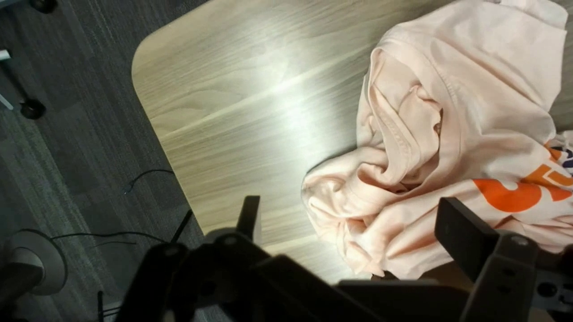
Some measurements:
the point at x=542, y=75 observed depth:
28 cm.
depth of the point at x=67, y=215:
140 cm.
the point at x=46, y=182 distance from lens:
138 cm.
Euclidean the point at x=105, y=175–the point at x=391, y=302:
143 cm.
